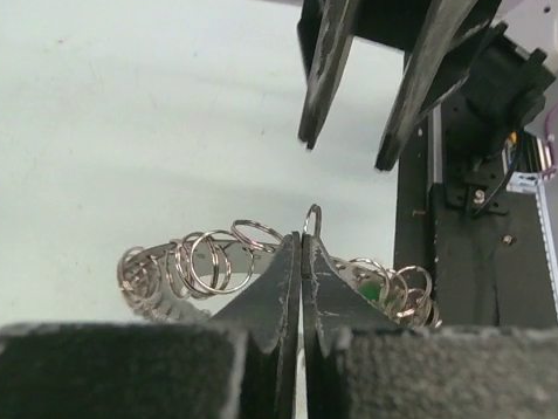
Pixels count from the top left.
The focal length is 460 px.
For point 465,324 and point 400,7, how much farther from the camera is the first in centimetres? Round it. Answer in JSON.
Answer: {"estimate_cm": 25}
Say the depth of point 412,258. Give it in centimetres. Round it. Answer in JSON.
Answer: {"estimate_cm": 47}
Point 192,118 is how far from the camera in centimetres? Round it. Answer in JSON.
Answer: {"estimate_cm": 55}
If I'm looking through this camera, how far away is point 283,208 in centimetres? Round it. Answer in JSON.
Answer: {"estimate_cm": 49}
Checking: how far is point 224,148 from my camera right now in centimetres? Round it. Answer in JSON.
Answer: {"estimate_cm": 53}
